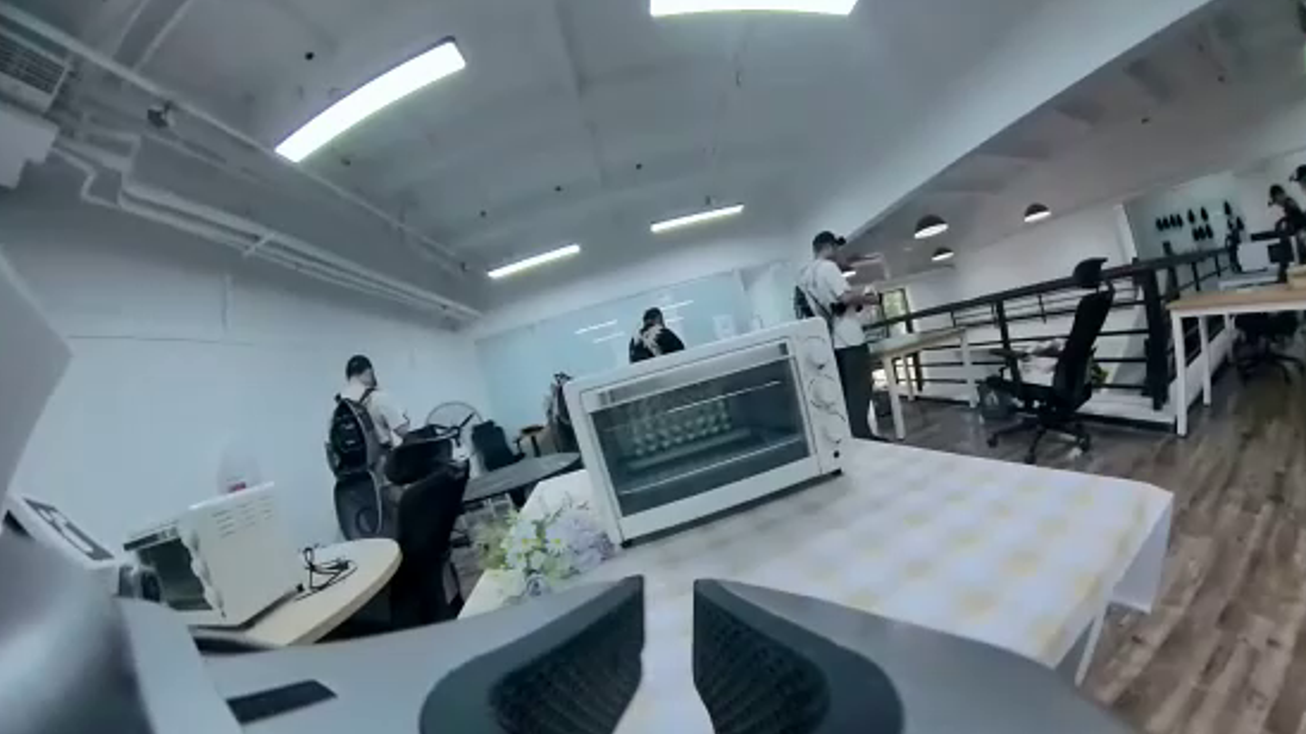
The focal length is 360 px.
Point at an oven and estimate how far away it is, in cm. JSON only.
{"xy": [704, 427], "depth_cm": 58.6}
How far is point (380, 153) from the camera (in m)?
2.620
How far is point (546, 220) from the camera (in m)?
4.962
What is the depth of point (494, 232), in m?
4.840
